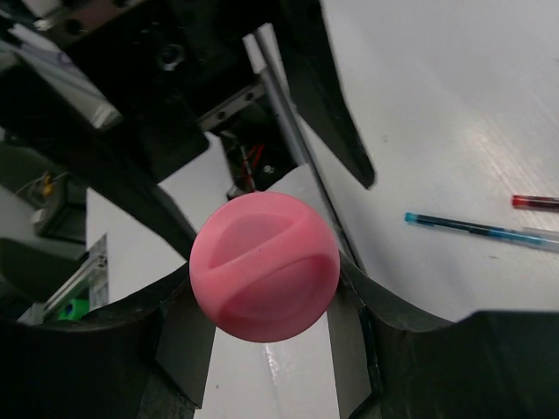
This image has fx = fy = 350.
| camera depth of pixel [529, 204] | 0.273 metres |
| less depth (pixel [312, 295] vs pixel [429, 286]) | pixel [312, 295] |
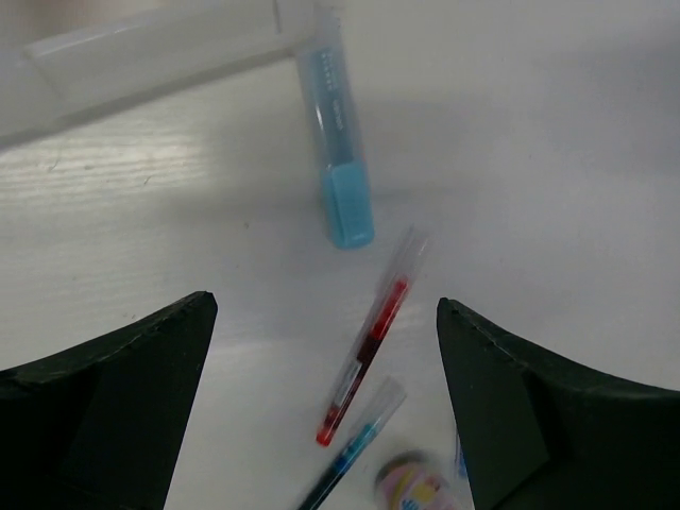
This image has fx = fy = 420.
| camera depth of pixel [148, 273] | 0.212 metres |
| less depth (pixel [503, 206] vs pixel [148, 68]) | pixel [148, 68] |
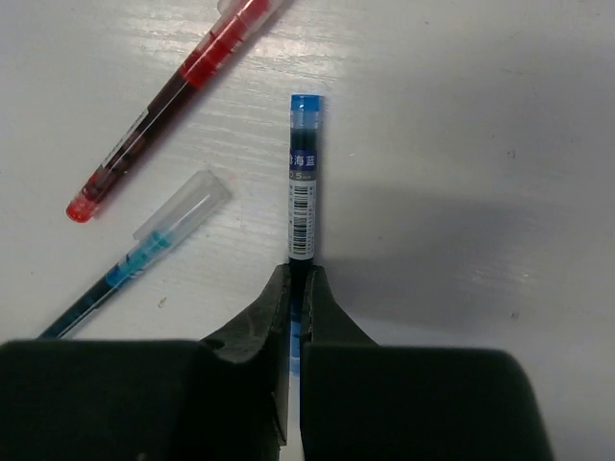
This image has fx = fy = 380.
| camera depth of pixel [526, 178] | 0.124 metres |
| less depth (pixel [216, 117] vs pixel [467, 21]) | pixel [467, 21] |
